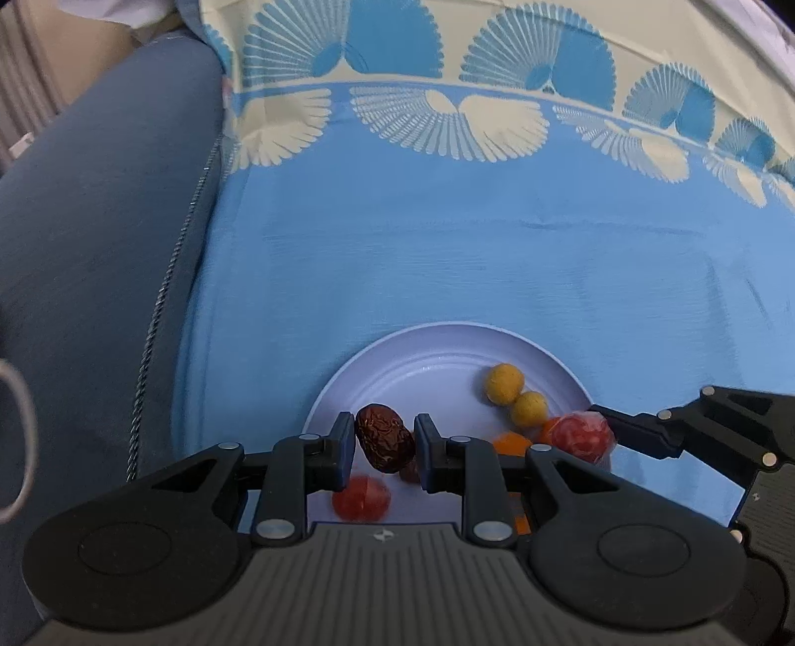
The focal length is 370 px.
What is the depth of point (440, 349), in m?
0.253
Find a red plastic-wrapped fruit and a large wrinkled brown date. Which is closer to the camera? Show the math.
Red plastic-wrapped fruit: at (362, 501), depth ≈ 19.0 cm
Large wrinkled brown date: at (385, 440), depth ≈ 13.3 cm
Depths: 13.3 < 19.0
Answer: large wrinkled brown date
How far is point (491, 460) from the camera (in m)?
0.089
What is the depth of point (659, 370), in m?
0.259
